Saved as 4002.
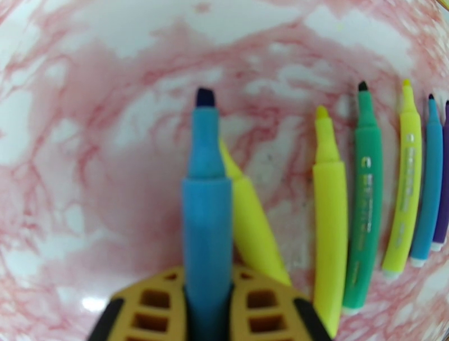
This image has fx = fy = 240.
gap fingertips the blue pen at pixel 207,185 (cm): 5.3
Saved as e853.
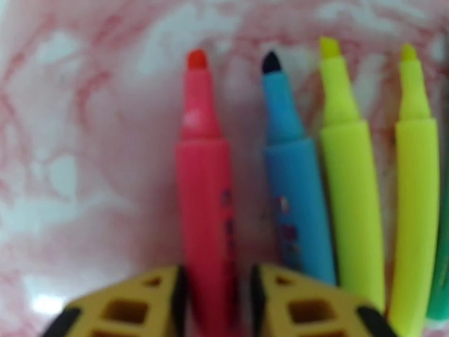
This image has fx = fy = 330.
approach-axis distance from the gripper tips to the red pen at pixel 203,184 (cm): 1.1
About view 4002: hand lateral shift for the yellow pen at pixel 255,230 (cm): 1.4 to the right
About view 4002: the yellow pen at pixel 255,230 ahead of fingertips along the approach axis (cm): 0.6
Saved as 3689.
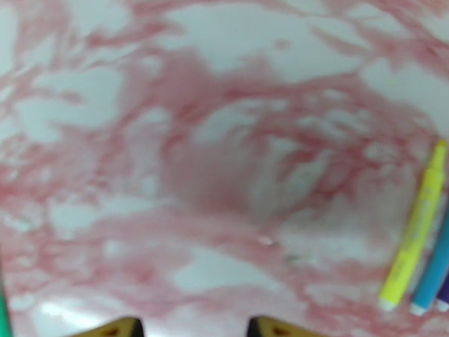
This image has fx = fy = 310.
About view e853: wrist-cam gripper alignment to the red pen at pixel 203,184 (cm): 0.7 to the left, 3.0 up
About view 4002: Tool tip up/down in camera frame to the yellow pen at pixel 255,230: up
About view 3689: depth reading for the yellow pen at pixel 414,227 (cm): 16.3
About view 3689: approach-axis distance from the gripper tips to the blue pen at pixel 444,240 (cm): 6.4
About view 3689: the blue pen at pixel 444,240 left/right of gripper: right
